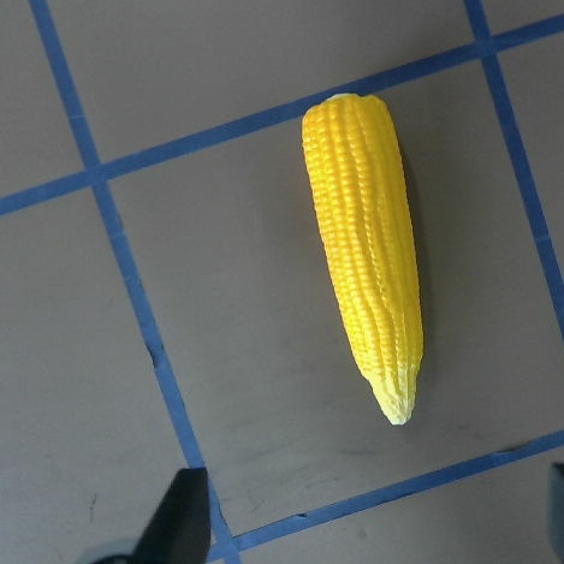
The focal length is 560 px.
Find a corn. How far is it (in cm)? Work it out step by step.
Location: (349, 137)
Endpoints: (340, 95), (405, 421)
Size in the image = √((405 - 340)² + (421 - 95)²) = 332 px
Physical size ≈ 18.2 cm
Depth = focal length · physical size / size in the image = 560 · 18.2 / 332 = 30.7 cm
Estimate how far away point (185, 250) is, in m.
0.330
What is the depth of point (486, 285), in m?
0.337
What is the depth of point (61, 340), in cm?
33.3
